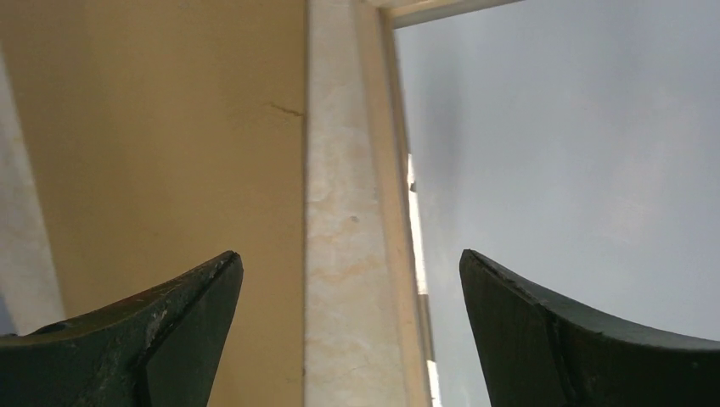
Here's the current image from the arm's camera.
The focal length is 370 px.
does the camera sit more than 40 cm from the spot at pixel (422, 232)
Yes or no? No.
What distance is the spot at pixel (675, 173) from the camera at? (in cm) 19.9 cm.
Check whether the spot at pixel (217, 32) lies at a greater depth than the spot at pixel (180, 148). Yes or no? No.
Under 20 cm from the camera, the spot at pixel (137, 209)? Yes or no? No.
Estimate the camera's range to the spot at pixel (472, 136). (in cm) 22.7 cm.
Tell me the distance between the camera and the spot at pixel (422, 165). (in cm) 24.3 cm.
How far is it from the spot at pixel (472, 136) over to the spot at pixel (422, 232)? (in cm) 7.3 cm.
